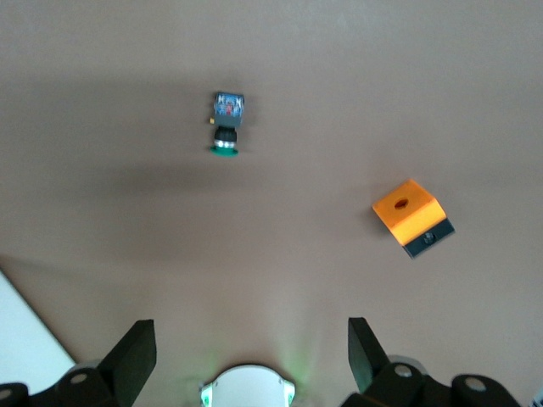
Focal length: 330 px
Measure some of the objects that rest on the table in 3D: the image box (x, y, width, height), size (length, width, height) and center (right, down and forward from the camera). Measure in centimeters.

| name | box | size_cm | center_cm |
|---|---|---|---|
| orange and black block | [372, 179, 83, 79] | [7.1, 6.8, 7.6] | [20.1, 1.7, 47.4] |

